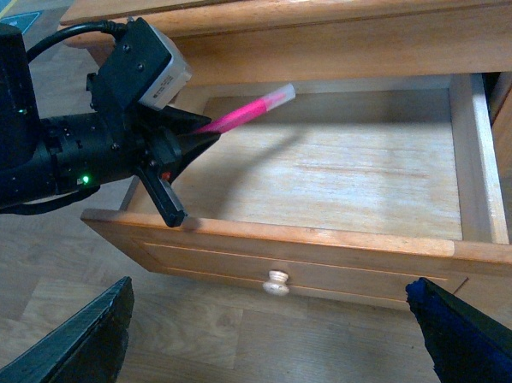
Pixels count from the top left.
Suppose a robot must pull the drawer at [349, 261], not push it, so it ends up further off-centre in the image. Which side of the drawer at [349, 261] should the gripper hold, right or left?
[A] left [B] right
B
If one arm comes in from the left edge of the photo and another from the right, which arm is nearer to the drawer at [349, 261], left or right?
[A] right [B] left
A
